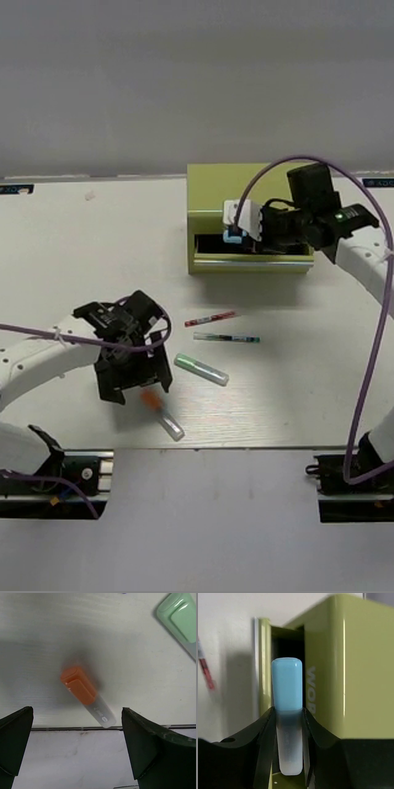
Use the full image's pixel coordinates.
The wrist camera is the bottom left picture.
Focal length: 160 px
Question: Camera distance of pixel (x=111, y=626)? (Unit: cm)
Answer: About 13.5 cm.

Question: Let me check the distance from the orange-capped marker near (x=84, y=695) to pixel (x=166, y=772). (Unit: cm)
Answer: About 10.8 cm.

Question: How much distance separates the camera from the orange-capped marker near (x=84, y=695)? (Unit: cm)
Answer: About 16.5 cm.

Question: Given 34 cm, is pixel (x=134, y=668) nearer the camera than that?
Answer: Yes.

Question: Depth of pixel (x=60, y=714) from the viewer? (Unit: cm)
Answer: About 21.0 cm.

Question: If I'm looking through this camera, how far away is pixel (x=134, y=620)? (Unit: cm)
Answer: About 13.6 cm.

